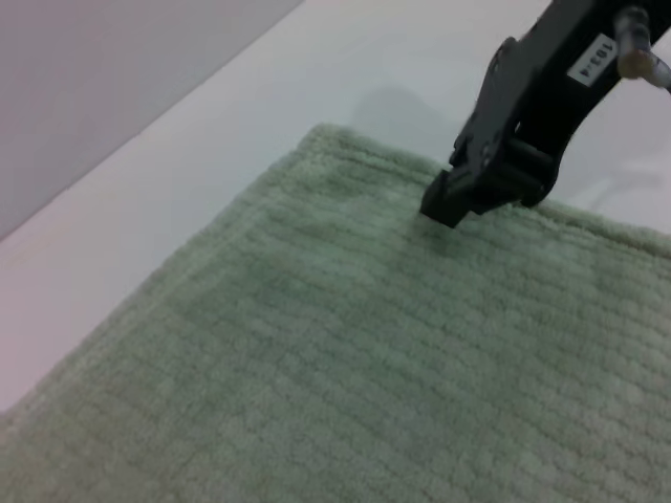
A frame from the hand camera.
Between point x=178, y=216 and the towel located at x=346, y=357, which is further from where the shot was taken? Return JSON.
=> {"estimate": "point x=178, y=216"}
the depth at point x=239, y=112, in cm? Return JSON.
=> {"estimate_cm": 40.5}
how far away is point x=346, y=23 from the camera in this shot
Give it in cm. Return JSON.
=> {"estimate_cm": 45.4}
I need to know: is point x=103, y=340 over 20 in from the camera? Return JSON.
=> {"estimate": false}
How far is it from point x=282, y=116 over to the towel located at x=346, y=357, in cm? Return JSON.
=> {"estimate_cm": 18.1}
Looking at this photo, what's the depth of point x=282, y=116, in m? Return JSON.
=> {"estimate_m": 0.396}
